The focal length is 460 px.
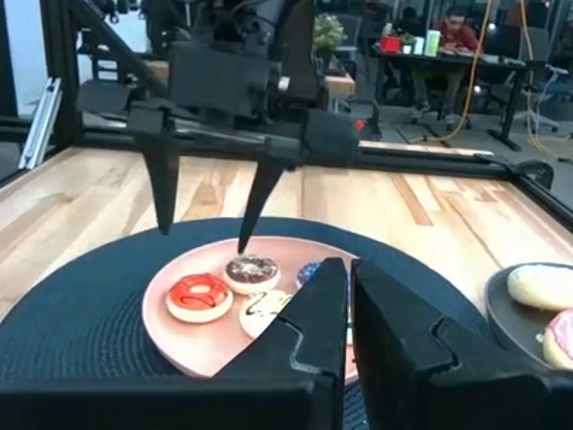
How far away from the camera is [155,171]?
1.038ft

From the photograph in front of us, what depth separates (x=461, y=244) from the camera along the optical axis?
53.1 cm

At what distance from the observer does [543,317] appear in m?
0.38

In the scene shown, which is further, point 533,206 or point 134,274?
point 533,206

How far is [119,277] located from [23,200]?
0.23m

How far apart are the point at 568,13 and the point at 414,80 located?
1.56m

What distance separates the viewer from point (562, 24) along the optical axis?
12.349 feet

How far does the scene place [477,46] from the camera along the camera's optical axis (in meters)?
3.57

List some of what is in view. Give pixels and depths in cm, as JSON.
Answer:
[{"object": "dark grey plate", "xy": [501, 307], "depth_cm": 39.1}]

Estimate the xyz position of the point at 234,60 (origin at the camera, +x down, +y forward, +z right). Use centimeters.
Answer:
(-8.3, 25.0, -2.8)

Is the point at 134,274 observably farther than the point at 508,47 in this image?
No

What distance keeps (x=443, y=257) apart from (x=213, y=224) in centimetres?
25.9

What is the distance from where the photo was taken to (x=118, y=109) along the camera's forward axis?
11.70 inches

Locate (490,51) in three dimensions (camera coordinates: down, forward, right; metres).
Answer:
(-1.371, 3.741, 1.711)

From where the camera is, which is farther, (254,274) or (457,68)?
(457,68)

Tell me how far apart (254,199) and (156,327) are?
0.11 m

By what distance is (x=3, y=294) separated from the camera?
0.40 m

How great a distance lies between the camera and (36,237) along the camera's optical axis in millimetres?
486
